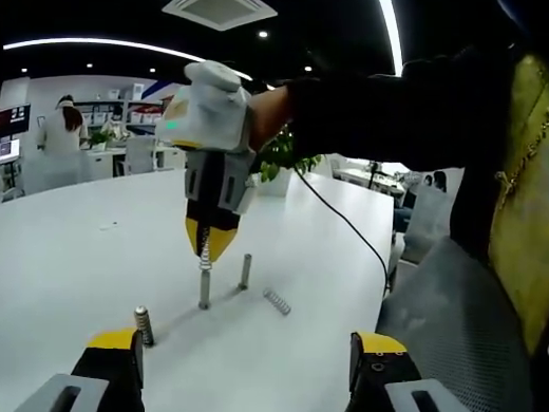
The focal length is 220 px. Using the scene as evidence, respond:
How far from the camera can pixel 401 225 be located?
242.3 cm

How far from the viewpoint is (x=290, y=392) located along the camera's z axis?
169mm

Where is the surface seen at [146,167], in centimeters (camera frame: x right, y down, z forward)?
(-160.5, -53.2, 247.5)

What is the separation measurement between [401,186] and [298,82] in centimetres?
348.5

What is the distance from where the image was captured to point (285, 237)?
55.4 cm

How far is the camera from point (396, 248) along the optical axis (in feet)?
3.254

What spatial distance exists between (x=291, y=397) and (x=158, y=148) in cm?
342.0

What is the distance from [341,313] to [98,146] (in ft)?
11.995

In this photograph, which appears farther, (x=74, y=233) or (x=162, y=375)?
(x=74, y=233)

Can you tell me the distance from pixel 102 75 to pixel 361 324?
595.4 cm

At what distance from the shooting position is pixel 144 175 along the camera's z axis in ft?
3.351

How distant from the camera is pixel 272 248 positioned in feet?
1.582

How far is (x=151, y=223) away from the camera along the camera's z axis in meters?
0.493

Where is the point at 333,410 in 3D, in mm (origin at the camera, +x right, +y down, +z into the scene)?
(68, 202, 149)

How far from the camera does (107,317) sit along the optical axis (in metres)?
0.199

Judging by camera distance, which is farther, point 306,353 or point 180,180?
point 180,180

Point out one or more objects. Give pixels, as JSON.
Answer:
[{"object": "mesh chair", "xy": [448, 317]}]

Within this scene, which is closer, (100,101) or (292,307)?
(292,307)
